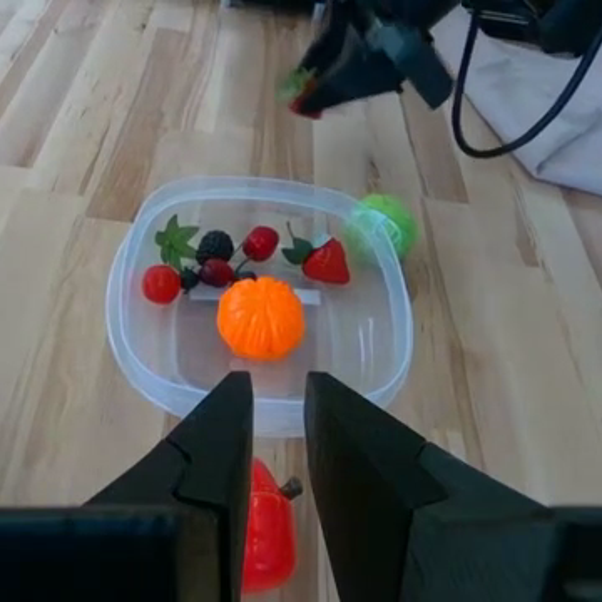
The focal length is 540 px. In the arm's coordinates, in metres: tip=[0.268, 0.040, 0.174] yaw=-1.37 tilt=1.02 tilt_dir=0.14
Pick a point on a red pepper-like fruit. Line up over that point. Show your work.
Red pepper-like fruit: at (270, 532)
Spot straight below the gripper: (222, 593)
Gap right in the image ≈ 0.018 m
Gap up in the image ≈ 0.018 m
Image right, in the arm's axes = (cos(yaw), sin(yaw)) = (cos(-1.37), sin(-1.37)) = (0.199, -0.980)
Image up, in the arm's axes = (-sin(yaw), cos(yaw)) = (0.980, 0.199)
Move = gap right * image right + gap up * image up = 0.018 * (0.199, -0.980) + 0.018 * (0.980, 0.199) = (0.021, -0.014) m
Target = tip + move = (0.268, 0.040) + (0.021, -0.014) = (0.289, 0.026) m
Length of the move = sqrt(0.021^2 + (-0.014)^2) = 0.025 m
Lined up before moving (within 0.02 m)? 0.025 >= 0.02, so no
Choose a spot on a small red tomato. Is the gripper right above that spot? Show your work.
Small red tomato: at (161, 285)
Spot straight below the gripper: (222, 593)
Gap right in the image ≈ -0.044 m
Gap up in the image ≈ 0.171 m
Image right, in the arm's axes = (cos(yaw), sin(yaw)) = (cos(-1.37), sin(-1.37)) = (0.199, -0.980)
Image up, in the arm's axes = (-sin(yaw), cos(yaw)) = (0.980, 0.199)
Move = gap right * image right + gap up * image up = -0.044 * (0.199, -0.980) + 0.171 * (0.980, 0.199) = (0.159, 0.077) m
Target = tip + move = (0.268, 0.040) + (0.159, 0.077) = (0.427, 0.117) m
Length of the move = sqrt(0.159^2 + 0.077^2) = 0.177 m
Lined up (within 0.02 m)? 0.177 >= 0.02, so no
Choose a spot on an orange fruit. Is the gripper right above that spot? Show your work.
Orange fruit: at (261, 311)
Spot straight below the gripper: (222, 593)
Gap right in the image ≈ 0.017 m
Gap up in the image ≈ 0.138 m
Image right, in the arm's axes = (cos(yaw), sin(yaw)) = (cos(-1.37), sin(-1.37)) = (0.199, -0.980)
Image up, in the arm's axes = (-sin(yaw), cos(yaw)) = (0.980, 0.199)
Move = gap right * image right + gap up * image up = 0.017 * (0.199, -0.980) + 0.138 * (0.980, 0.199) = (0.139, 0.011) m
Target = tip + move = (0.268, 0.040) + (0.139, 0.011) = (0.407, 0.051) m
Length of the move = sqrt(0.139^2 + 0.011^2) = 0.139 m
Lined up (within 0.02 m)? 0.139 >= 0.02, so no
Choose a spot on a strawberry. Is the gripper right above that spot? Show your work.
Strawberry: at (321, 260)
Spot straight below the gripper: (222, 593)
Gap right in the image ≈ 0.060 m
Gap up in the image ≈ 0.195 m
Image right, in the arm's axes = (cos(yaw), sin(yaw)) = (cos(-1.37), sin(-1.37)) = (0.199, -0.980)
Image up, in the arm's axes = (-sin(yaw), cos(yaw)) = (0.980, 0.199)
Move = gap right * image right + gap up * image up = 0.060 * (0.199, -0.980) + 0.195 * (0.980, 0.199) = (0.203, -0.020) m
Target = tip + move = (0.268, 0.040) + (0.203, -0.020) = (0.471, 0.020) m
Length of the move = sqrt(0.203^2 + (-0.020)^2) = 0.204 m
Lined up (within 0.02 m)? 0.204 >= 0.02, so no
